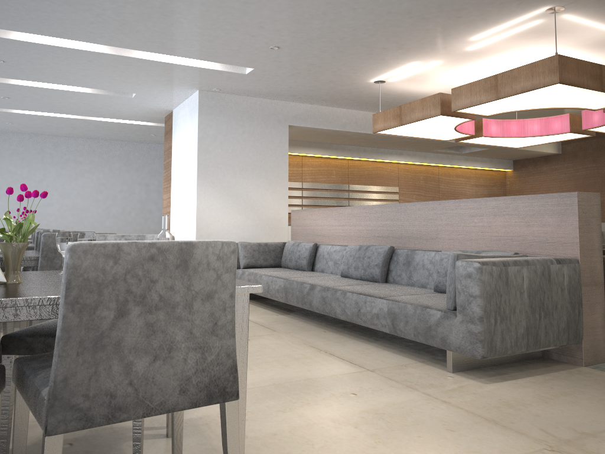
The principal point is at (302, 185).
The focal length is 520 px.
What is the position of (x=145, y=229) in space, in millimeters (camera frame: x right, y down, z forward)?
(-3154, 880, 10501)

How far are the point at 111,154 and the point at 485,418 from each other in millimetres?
9436

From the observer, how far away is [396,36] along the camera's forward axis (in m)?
4.69

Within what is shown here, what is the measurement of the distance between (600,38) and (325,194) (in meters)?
4.86

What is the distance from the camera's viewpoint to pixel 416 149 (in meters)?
9.20

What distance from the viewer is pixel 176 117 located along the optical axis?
741cm

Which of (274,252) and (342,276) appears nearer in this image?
(342,276)

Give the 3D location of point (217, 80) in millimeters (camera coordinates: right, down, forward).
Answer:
(-996, -1227, 6095)

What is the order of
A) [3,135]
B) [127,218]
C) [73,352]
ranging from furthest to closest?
[127,218] → [3,135] → [73,352]

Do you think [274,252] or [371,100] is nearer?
[274,252]

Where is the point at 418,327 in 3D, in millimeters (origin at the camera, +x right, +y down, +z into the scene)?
(671, 825, 3036)

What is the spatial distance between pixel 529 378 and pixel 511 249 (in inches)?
37.1

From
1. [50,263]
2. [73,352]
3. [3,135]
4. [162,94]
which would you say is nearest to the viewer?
[73,352]

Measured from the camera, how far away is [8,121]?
27.8 ft

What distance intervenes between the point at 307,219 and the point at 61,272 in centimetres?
437

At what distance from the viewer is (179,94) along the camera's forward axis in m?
6.75

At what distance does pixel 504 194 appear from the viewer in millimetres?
10744

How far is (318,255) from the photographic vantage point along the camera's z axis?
5403 millimetres

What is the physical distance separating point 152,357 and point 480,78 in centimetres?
561

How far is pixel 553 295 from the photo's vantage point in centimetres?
289

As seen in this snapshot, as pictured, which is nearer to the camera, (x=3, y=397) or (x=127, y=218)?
(x=3, y=397)

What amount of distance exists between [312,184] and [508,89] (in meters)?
4.59

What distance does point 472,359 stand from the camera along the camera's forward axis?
9.62ft
